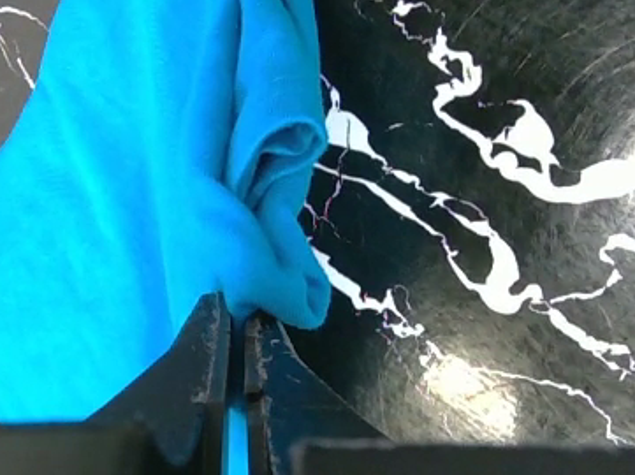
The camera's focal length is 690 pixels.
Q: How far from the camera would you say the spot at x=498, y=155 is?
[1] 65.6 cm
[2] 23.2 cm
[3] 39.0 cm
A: 2
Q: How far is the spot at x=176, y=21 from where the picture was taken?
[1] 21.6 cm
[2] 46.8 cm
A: 1
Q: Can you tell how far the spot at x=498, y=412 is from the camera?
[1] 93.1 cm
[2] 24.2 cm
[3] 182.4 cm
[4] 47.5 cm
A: 2
